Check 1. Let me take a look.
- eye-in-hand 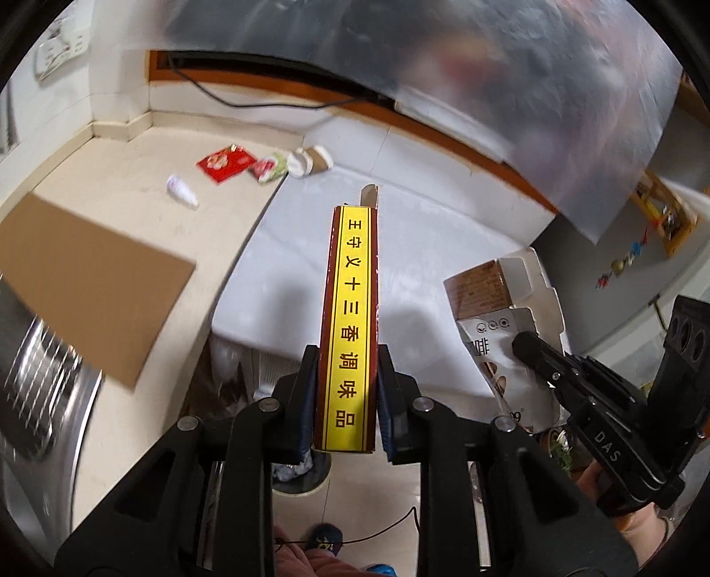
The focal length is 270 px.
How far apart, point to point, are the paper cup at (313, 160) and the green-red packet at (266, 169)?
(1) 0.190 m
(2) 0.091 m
(2)
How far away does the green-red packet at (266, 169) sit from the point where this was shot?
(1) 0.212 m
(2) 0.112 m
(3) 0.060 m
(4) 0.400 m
(4)
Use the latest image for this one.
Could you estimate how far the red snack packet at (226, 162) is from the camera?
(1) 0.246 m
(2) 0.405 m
(2)
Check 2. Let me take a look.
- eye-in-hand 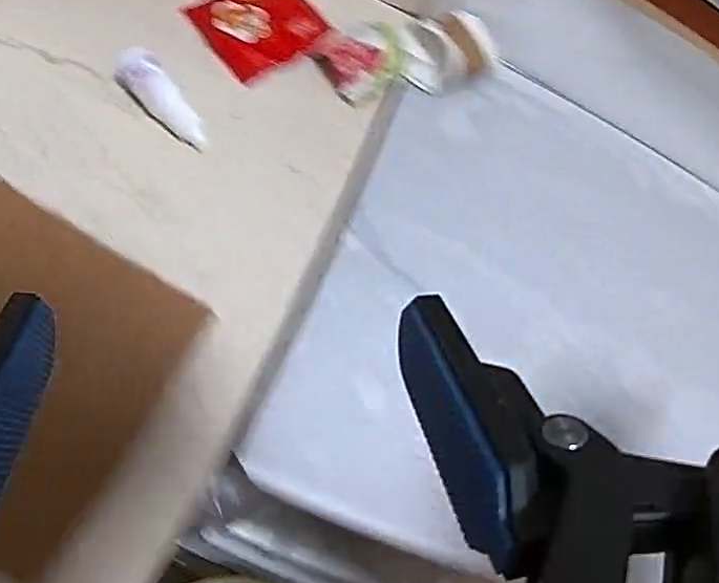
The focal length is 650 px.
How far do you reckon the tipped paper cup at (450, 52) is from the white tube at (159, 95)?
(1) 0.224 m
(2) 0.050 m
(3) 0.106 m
(1)
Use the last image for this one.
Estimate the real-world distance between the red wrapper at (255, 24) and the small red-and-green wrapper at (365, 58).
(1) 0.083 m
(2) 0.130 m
(1)
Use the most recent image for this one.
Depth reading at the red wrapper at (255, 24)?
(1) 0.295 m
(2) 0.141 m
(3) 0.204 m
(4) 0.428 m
(4)
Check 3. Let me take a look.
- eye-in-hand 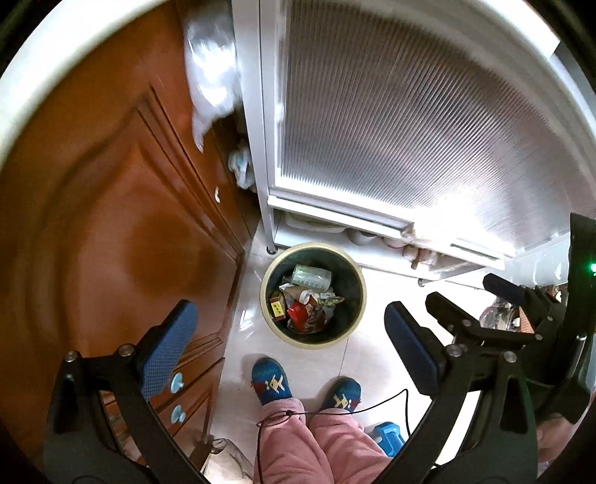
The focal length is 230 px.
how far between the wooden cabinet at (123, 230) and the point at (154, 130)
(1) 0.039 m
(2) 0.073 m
(2)
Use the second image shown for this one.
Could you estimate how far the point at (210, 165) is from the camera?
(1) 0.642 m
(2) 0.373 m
(2)
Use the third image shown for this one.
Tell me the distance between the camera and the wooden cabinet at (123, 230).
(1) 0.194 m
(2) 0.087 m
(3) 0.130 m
(3)
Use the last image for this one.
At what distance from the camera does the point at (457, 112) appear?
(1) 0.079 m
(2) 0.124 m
(2)
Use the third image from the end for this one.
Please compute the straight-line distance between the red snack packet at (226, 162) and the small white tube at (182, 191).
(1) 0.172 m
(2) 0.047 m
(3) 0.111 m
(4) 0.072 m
(3)
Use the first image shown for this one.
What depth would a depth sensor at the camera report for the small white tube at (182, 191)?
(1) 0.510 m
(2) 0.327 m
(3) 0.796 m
(2)
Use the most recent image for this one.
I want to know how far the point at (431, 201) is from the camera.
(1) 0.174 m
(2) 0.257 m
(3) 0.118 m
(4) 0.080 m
(2)
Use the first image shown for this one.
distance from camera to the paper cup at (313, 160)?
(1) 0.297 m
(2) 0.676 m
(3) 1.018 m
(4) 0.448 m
(4)
